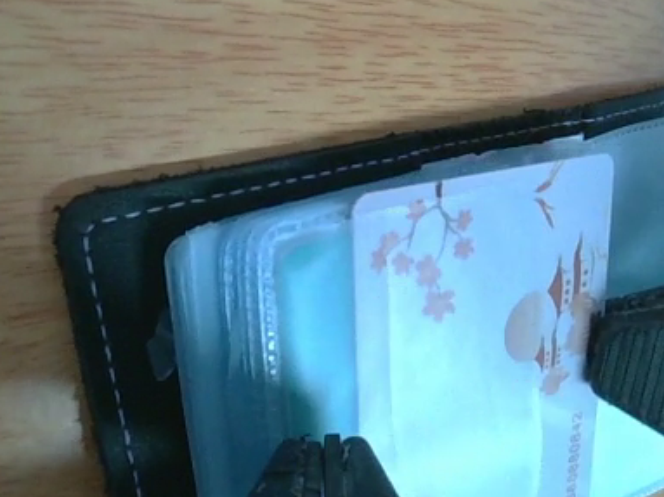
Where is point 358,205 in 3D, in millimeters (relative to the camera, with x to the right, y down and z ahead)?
(4, -6, 93)

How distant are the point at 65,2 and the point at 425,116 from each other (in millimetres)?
59

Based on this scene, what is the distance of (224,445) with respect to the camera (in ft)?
0.304

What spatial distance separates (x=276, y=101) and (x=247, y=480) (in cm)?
5.3

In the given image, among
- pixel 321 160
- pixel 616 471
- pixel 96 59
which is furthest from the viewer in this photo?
pixel 616 471

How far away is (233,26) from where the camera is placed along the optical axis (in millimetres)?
88

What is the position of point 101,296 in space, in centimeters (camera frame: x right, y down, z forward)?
(-2.8, 0.6, 8.3)

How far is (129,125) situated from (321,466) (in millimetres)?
49

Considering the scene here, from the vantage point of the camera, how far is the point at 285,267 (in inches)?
3.44

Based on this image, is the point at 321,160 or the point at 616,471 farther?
the point at 616,471

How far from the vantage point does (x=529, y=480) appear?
0.131 metres

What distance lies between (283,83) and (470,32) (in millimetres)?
39

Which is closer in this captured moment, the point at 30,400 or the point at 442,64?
the point at 30,400

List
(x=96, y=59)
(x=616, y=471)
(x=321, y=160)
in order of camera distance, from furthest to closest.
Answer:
(x=616, y=471) > (x=321, y=160) > (x=96, y=59)

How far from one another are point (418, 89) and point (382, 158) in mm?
14

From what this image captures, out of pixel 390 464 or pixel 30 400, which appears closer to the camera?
pixel 30 400

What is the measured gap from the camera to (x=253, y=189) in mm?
93

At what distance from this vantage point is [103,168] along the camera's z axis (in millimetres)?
82

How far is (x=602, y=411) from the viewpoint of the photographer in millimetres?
145

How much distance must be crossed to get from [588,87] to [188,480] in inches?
4.20

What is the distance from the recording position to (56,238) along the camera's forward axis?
80 mm

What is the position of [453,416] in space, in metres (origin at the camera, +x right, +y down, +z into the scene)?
(0.020, 0.028, 0.113)

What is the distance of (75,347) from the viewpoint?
8.4 centimetres
